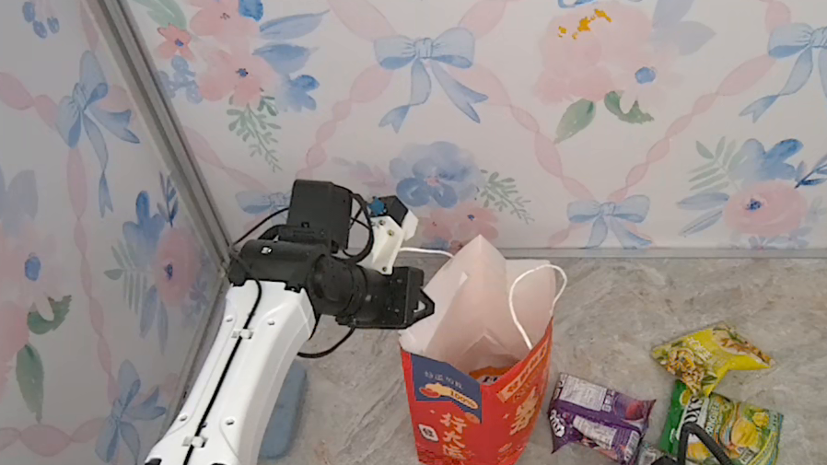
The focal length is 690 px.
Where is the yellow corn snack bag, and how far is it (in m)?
(701, 360), 1.043 m
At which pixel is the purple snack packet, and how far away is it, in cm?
(602, 421), 97.1 cm
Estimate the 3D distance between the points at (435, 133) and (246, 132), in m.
0.30
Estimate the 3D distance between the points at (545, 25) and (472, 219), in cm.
36.6
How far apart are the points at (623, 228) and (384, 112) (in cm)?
46.1
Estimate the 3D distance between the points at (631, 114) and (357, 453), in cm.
65.5
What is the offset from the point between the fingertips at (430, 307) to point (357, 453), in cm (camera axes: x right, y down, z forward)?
-12.2, 20.6, 14.3
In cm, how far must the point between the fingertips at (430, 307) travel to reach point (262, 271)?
28.2
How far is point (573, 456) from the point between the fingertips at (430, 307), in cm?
31.4
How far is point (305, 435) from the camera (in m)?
1.00
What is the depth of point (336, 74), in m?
1.01
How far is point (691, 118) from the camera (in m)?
1.06
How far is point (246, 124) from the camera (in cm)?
106.8
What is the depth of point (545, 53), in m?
0.99
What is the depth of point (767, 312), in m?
1.16
